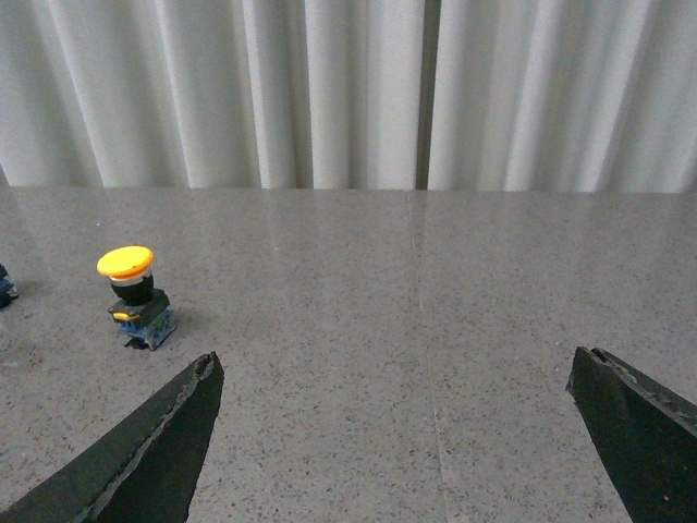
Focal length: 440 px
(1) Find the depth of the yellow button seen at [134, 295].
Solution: 321 mm
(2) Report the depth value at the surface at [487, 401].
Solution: 295 mm
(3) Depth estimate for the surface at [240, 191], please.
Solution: 647 mm
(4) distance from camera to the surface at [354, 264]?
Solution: 457 mm
